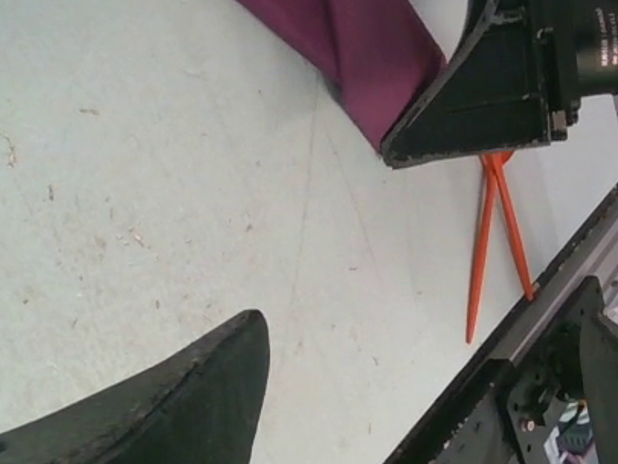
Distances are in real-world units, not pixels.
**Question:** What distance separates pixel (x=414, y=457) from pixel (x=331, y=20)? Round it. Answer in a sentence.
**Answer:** The real-world distance between pixel (x=414, y=457) and pixel (x=331, y=20) is approximately 28 cm.

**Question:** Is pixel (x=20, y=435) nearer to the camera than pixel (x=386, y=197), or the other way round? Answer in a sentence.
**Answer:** Depth-wise, of pixel (x=386, y=197) and pixel (x=20, y=435), the nearer is pixel (x=20, y=435).

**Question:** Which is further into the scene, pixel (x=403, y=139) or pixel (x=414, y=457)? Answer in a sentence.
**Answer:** Comparing pixel (x=403, y=139) with pixel (x=414, y=457), the object at greater depth is pixel (x=414, y=457).

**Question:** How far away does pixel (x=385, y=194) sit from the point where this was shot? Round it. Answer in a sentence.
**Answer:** The camera sees pixel (x=385, y=194) at a depth of 41 cm.

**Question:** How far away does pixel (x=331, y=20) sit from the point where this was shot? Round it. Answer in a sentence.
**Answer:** Pixel (x=331, y=20) has a depth from the camera of 37 cm.

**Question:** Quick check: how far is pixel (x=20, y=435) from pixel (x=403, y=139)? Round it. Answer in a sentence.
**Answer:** The estimated distance from pixel (x=403, y=139) to pixel (x=20, y=435) is 26 cm.

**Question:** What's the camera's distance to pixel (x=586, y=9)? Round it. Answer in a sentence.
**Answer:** In camera coordinates, pixel (x=586, y=9) has a depth of 31 cm.

